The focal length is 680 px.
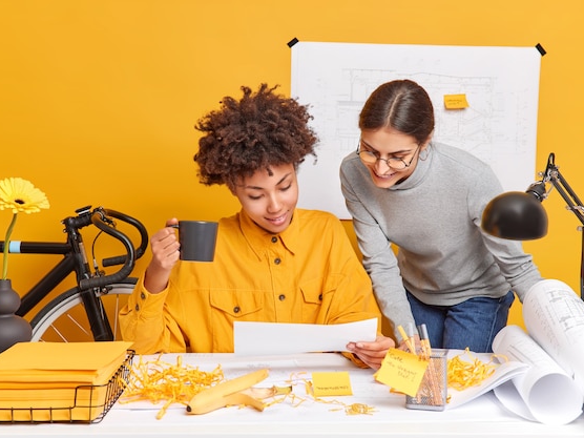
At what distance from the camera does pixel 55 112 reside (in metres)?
2.59

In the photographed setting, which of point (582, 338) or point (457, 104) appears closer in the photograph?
point (582, 338)

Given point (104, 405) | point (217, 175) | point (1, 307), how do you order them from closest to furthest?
point (104, 405) → point (1, 307) → point (217, 175)

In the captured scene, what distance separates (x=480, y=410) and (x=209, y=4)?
1885 mm

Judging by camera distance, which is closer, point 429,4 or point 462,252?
point 462,252

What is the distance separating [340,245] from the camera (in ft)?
6.24

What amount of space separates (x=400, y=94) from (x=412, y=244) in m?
0.47

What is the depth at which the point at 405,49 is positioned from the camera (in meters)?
2.61

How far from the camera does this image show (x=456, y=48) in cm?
262

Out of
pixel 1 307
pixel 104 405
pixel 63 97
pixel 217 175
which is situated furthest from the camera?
pixel 63 97

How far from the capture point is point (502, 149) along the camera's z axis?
2.66 meters

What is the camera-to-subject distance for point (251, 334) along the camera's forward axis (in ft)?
4.73

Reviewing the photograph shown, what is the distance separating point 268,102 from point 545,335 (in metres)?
0.92

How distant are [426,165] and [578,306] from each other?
0.71 m

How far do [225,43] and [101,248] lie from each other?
0.92 m

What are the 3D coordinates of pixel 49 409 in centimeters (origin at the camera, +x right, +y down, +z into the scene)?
(-41, 32, 115)

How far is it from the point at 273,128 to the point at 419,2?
3.77 ft

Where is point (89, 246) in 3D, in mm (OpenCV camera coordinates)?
(-788, 107, 2668)

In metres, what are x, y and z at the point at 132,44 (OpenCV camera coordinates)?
(-0.60, -0.66, 2.57)

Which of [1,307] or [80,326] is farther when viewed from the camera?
[80,326]

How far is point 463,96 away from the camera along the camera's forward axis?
2.63 meters

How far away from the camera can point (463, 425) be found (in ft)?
3.76

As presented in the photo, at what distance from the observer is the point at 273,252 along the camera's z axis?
185 centimetres
